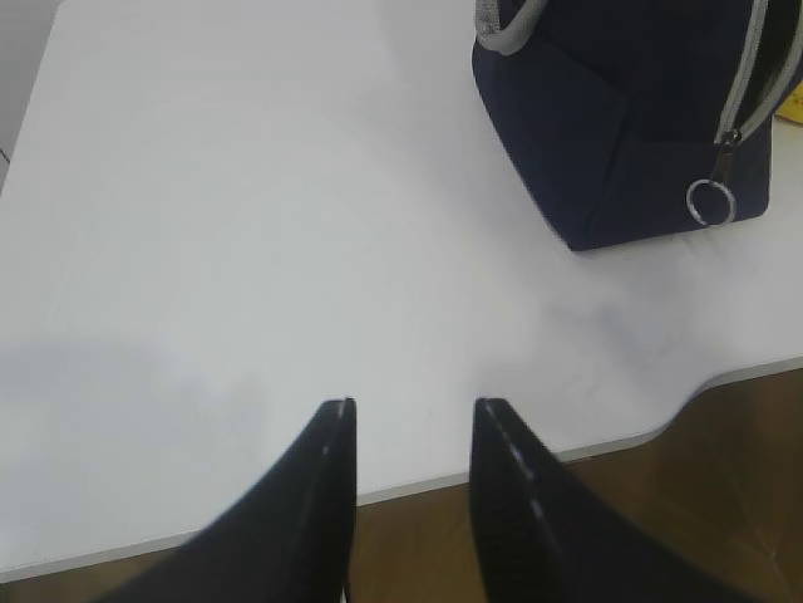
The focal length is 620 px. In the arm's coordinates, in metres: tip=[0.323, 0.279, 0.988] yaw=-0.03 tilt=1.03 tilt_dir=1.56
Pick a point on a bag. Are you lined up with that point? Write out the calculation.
Bag: pixel (627, 114)
Spot straight below the gripper: below the picture
Error right in the picture ≈ 0.111 m
Error up in the picture ≈ 0.223 m
Picture right, in the arm's axes = (cos(yaw), sin(yaw)) = (cos(-0.03), sin(-0.03)) = (1.000, -0.030)
Picture up, in the arm's axes = (-sin(yaw), cos(yaw)) = (0.030, 1.000)
Move = error right · picture right + error up · picture up = 0.111 · (1.000, -0.030) + 0.223 · (0.030, 1.000) = (0.118, 0.220) m
Target = tip + move = (0.323, 0.279) + (0.118, 0.220) = (0.441, 0.499) m
Length of the move = √(0.118² + 0.220²) = 0.250 m
Lined up (within 0.02 m)? 0.250 ≥ 0.02, so no
